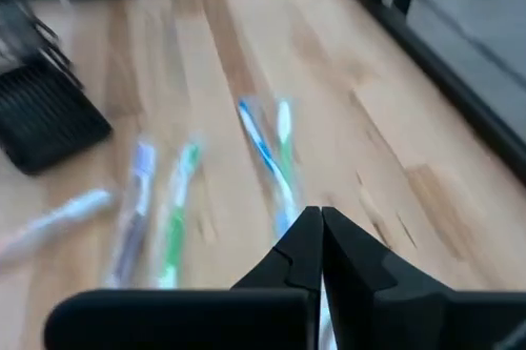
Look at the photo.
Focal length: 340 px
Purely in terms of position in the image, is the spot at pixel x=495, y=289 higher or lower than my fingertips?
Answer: Lower
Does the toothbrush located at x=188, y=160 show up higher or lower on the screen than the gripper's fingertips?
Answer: Higher
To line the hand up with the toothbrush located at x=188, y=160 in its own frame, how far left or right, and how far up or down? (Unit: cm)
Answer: Left 9.8 cm, down 4.8 cm
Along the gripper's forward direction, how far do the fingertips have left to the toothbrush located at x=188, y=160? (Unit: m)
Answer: 0.184 m
